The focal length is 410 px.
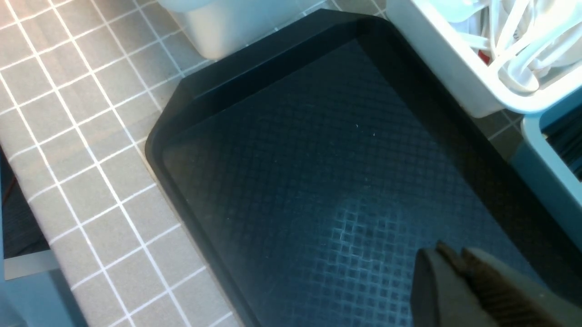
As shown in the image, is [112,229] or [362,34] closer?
[112,229]

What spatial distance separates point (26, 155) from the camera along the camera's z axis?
413 mm

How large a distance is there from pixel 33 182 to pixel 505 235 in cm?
47.4

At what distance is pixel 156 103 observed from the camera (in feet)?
1.45

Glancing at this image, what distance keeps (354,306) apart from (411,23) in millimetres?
299

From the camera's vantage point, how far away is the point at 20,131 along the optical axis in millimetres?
420

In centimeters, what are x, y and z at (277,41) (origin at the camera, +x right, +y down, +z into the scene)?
(-2.4, -13.9, 44.3)

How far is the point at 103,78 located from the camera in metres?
0.45

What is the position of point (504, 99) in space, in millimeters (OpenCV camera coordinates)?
(181, -63, 366)

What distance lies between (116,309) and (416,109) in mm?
364

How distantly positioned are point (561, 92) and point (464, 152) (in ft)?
0.36

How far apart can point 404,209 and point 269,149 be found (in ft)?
0.50

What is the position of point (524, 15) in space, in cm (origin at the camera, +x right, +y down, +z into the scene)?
(22.4, -15.6, 41.4)

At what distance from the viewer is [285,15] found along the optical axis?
0.47 metres

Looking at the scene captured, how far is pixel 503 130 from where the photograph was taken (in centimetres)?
45.5

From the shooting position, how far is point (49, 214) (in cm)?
39.8

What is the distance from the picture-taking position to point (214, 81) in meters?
0.42

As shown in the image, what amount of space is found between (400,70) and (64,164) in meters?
0.37

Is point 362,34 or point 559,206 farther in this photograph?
point 362,34

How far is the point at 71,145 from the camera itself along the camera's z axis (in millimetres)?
420
